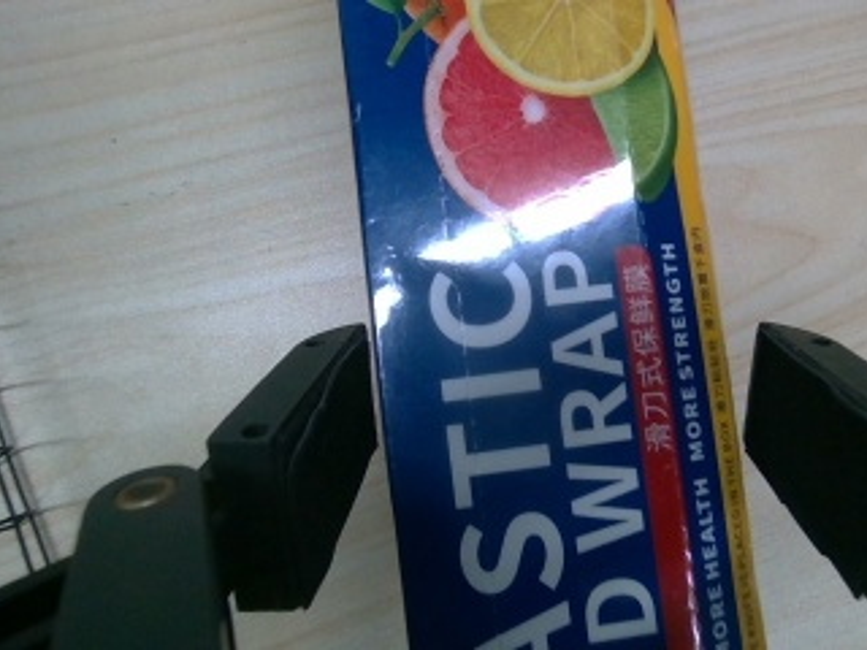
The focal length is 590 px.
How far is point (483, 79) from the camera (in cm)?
8.4
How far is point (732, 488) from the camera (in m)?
0.082
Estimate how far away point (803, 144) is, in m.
0.151
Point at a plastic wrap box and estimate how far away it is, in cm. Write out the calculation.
Pixel: (540, 356)
Endpoints: (372, 348), (716, 303)
Apparent size = sqrt((716 - 372)^2 + (348 - 303)^2) = 347 px
Real size ≈ 4.9 cm
Distance from the camera = focal length * real size / apparent size = 590 * 4.9 / 347 = 8.3 cm
